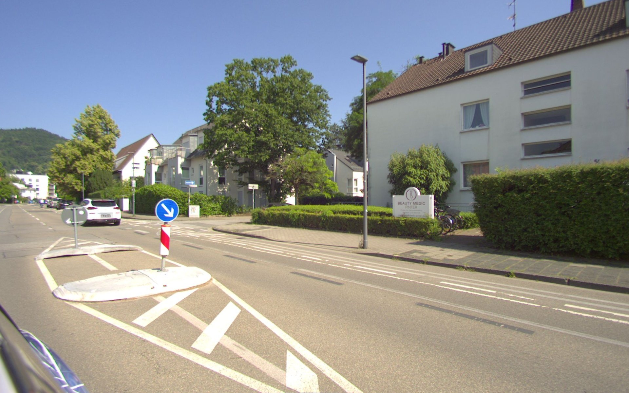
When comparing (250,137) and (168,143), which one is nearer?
(250,137)

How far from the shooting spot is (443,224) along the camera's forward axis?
12.0 meters

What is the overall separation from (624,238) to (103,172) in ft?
224

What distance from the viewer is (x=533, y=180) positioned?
345 inches

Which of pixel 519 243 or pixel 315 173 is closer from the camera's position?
pixel 519 243

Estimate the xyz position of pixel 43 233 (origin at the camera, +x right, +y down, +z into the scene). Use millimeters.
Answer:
(-10368, 1459, 12727)

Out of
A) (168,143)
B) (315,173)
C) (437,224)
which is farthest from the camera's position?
(168,143)

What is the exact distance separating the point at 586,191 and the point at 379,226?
21.9 feet

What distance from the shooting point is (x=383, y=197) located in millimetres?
20209

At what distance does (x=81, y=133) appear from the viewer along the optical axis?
62.6m

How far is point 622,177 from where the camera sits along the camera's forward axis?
7.49 metres

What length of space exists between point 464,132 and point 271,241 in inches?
454

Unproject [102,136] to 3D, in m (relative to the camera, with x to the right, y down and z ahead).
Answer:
(-40.33, -11.11, 63.75)

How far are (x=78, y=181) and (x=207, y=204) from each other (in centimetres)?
4453

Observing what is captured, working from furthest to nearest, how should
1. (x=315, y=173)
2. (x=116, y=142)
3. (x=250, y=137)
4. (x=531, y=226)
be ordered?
(x=116, y=142) → (x=250, y=137) → (x=315, y=173) → (x=531, y=226)

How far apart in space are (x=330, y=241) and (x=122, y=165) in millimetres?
67793

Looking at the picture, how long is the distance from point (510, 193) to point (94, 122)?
239 feet

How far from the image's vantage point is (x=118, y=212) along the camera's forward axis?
61.2 feet

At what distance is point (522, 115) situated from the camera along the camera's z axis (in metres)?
14.8

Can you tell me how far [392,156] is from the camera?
777 inches

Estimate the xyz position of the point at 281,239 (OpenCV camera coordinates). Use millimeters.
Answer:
(-1071, 1650, 12690)

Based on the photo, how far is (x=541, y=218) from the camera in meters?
8.94

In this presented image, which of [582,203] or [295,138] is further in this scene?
[295,138]
